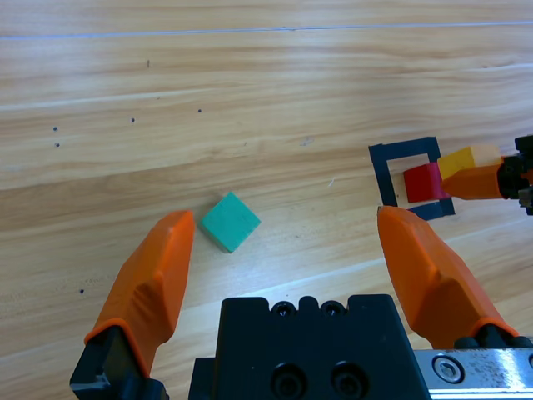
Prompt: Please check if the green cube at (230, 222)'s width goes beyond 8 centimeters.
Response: No.

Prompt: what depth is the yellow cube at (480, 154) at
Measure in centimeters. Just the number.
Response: 31.4

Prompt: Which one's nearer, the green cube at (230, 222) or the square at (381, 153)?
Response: green cube

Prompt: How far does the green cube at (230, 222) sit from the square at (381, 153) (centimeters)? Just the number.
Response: 21.3

